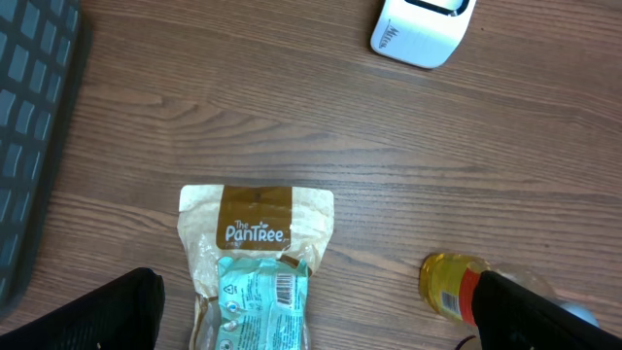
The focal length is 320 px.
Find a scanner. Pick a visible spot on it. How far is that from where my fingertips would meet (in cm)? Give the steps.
Where the fingertips would meet: pixel (308, 287), depth ≈ 9.5 cm
Scanner: pixel (423, 28), depth ≈ 32.3 cm
Ahead = object depth − fingertip depth = 32.3 − 9.5 = 22.8 cm
Right of the fingertips ≈ 11.6 cm
Down from the fingertips ≈ -18.5 cm
Distance = √(ahead² + right² + down²) = √(22.8² + 11.6² + (-18.5)²) = 31.6 cm
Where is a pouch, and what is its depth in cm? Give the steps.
Pixel: (255, 262)
Opposite edges: (189, 267), (318, 267)
Size in pixels = 318 − 189 = 129 px
Actual size ≈ 12.2 cm
Depth = focal length × actual size / size in pixels = 320 × 12.2 / 129 = 30.3 cm
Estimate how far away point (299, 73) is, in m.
0.364
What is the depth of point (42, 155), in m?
0.282
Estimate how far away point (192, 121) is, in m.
0.345
